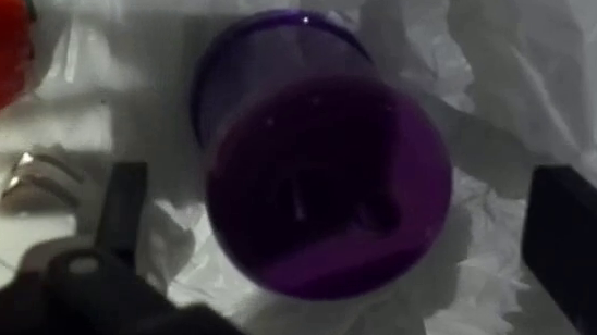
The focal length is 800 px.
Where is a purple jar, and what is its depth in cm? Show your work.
Location: (329, 191)
Edge pixels: (204, 173), (439, 132)
Span in the image = sqrt((439 - 204)^2 + (173 - 132)^2) = 239 px
Real span: about 4.2 cm
Depth = focal length * real span / span in the image = 800 * 4.2 / 239 = 14.1 cm
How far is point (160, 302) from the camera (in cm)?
10.5
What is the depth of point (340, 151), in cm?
13.7
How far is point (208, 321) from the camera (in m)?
0.097
